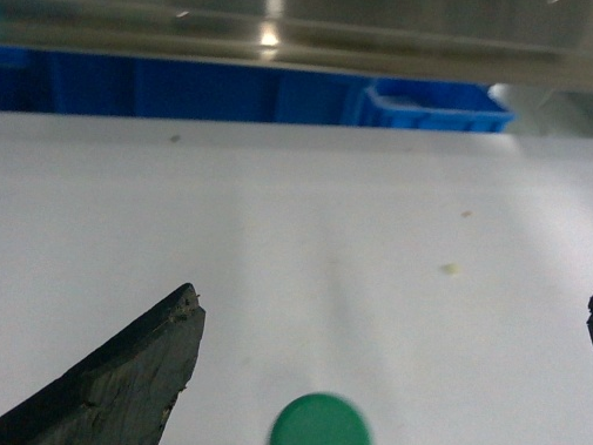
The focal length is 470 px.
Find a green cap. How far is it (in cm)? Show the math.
Location: (319, 436)
Opposite edges: (271, 430), (369, 430)
Size in the image = 369 − 271 = 98 px
Physical size ≈ 3.4 cm
Distance from the camera = focal length × physical size ÷ size in the image = 470 × 3.4 ÷ 98 = 16.3 cm
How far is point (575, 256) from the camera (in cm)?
36.6
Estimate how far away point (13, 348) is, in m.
0.24
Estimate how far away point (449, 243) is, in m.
0.35
